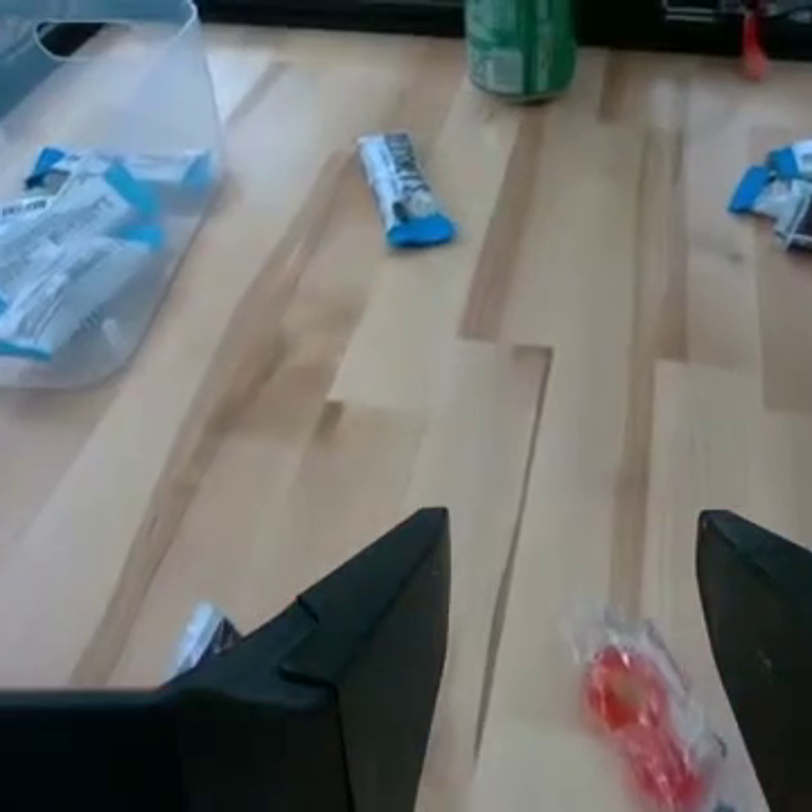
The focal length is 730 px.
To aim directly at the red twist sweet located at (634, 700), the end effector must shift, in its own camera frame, down.
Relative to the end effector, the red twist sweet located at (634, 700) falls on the right.
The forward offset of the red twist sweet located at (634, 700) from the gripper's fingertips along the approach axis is 0.078 m.
